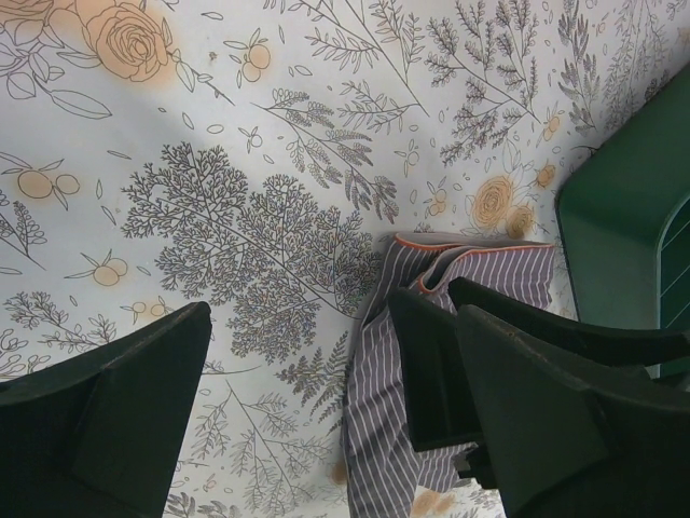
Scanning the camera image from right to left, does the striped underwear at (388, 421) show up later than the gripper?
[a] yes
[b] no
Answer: b
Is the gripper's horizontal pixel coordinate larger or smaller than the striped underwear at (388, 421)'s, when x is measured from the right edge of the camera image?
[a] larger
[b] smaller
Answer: a
